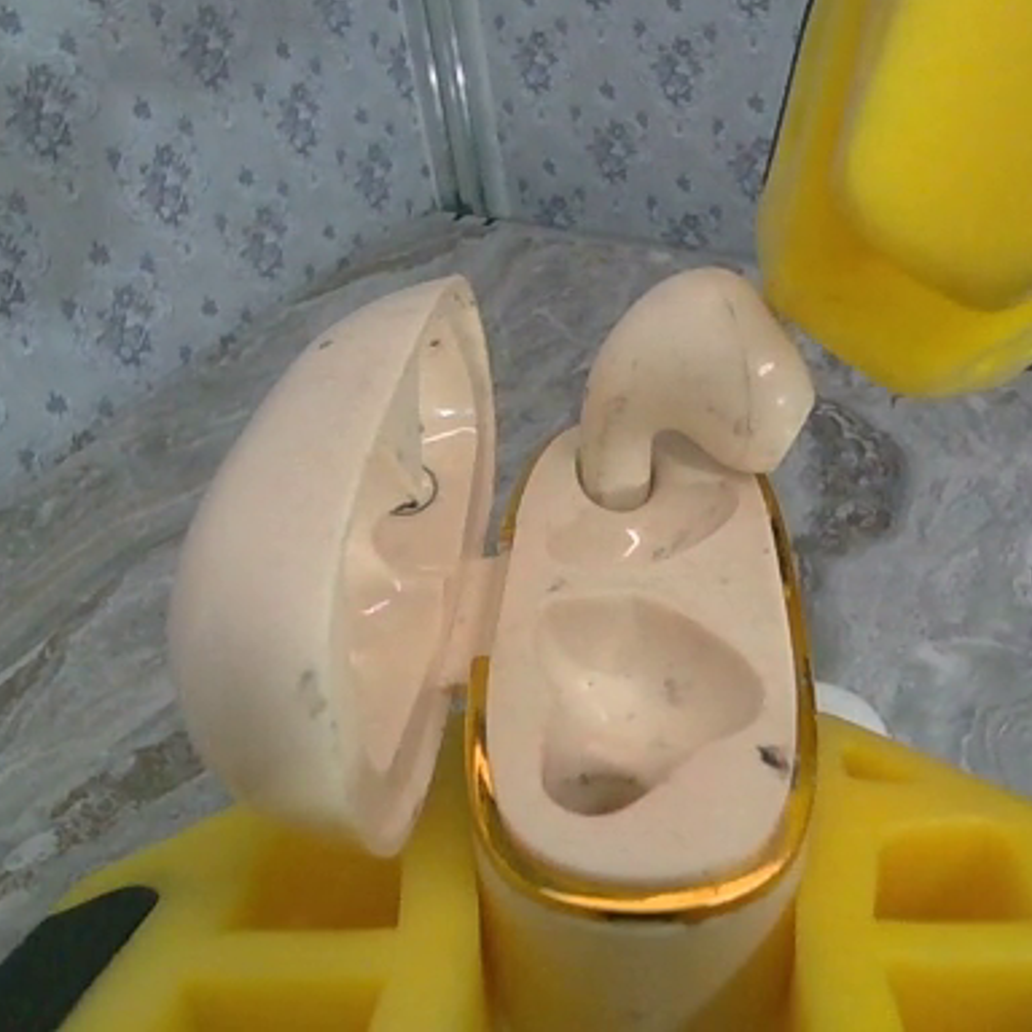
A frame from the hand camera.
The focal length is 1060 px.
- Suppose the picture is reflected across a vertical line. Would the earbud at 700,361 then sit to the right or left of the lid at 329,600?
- left
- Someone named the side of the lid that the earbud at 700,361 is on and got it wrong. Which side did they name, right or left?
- left
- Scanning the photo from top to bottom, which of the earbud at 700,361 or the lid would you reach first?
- the earbud
